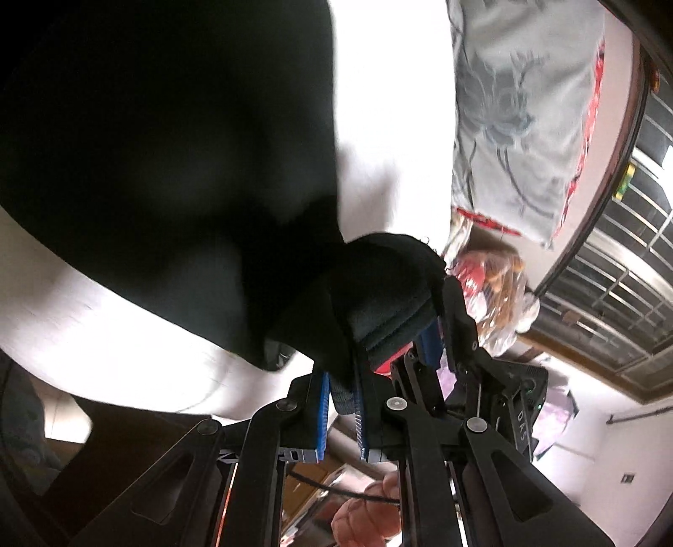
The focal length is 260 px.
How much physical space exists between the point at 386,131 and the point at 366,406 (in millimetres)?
114

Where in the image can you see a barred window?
(623, 253)

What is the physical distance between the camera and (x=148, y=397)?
0.07 m

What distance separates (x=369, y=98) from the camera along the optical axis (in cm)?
8.5

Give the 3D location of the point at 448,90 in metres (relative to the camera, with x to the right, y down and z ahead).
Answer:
(0.081, -0.141, 0.137)

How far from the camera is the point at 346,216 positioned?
114 mm

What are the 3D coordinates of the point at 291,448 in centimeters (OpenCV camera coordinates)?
(-1.2, 4.5, 6.1)

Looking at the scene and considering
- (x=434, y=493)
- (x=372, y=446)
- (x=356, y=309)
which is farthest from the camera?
(x=356, y=309)

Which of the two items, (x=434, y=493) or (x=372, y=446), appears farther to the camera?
(x=372, y=446)

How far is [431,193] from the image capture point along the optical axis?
187 millimetres

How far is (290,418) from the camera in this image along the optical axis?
0.225 ft

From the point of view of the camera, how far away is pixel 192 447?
52 millimetres

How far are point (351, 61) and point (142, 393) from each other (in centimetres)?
13.7

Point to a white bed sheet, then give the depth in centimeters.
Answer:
[391,105], 9.8 centimeters

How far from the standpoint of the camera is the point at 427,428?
0.06 meters

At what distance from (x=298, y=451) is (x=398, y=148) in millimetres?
138

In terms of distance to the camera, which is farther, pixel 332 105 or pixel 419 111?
pixel 419 111

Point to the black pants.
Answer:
[160, 168]

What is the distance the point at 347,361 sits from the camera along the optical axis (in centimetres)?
10.8

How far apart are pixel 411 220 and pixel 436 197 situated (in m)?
0.05
